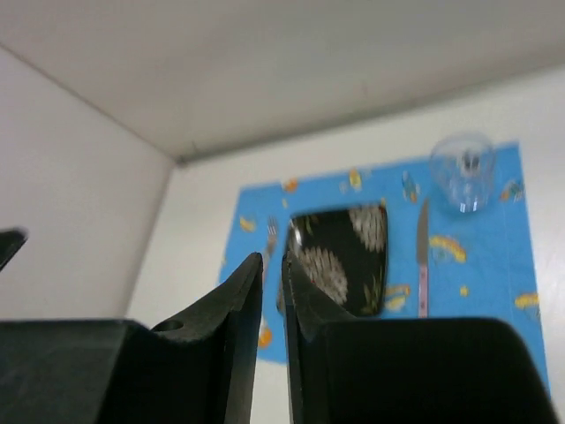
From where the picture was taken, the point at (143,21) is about 61.1 centimeters away.
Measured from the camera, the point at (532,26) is 50.3 centimeters away.
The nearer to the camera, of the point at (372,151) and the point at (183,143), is the point at (372,151).
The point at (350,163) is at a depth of 70.8 centimeters.
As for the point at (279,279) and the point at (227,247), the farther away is the point at (227,247).
